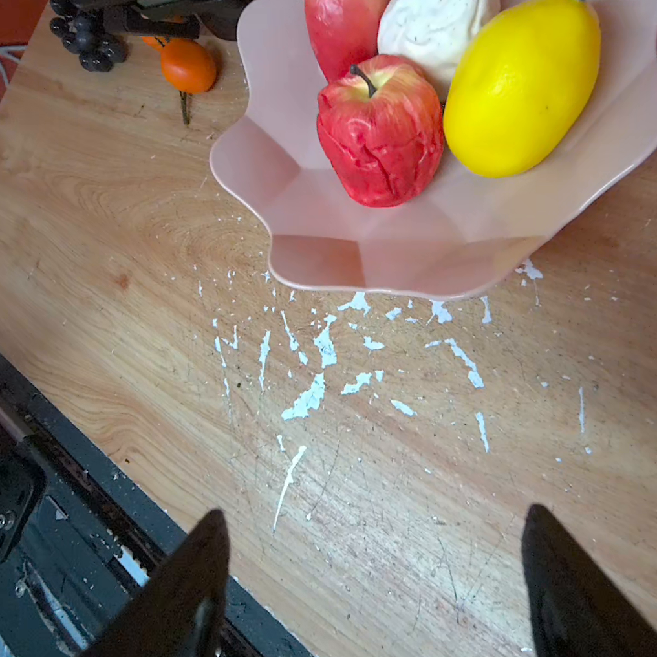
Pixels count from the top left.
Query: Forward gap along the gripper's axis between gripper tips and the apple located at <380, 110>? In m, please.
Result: around 0.17 metres
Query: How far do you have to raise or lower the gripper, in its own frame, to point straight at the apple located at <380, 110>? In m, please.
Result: up by 0.06 metres
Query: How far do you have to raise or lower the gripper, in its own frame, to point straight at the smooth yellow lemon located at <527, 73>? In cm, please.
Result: up by 8 centimetres
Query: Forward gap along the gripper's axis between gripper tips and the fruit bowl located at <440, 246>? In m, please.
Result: around 0.16 metres
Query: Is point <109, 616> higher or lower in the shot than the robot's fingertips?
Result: lower
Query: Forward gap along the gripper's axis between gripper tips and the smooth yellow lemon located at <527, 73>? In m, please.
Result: around 0.14 metres
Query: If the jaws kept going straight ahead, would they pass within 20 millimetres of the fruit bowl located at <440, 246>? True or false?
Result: false
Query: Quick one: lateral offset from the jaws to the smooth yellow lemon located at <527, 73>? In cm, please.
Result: right by 7 centimetres
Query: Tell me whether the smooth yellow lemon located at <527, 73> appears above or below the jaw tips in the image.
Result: above
